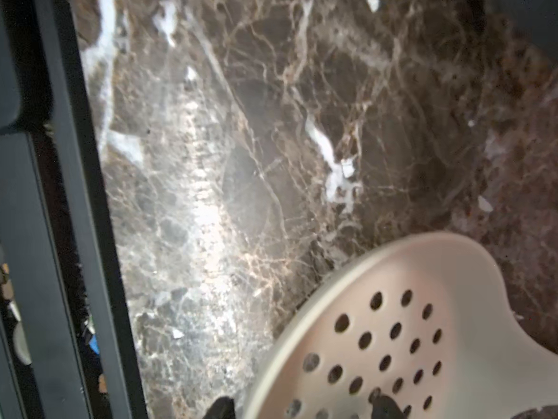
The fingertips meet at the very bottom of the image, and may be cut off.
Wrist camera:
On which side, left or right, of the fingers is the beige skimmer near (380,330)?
right
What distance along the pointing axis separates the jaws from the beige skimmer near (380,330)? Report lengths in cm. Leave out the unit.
1.0
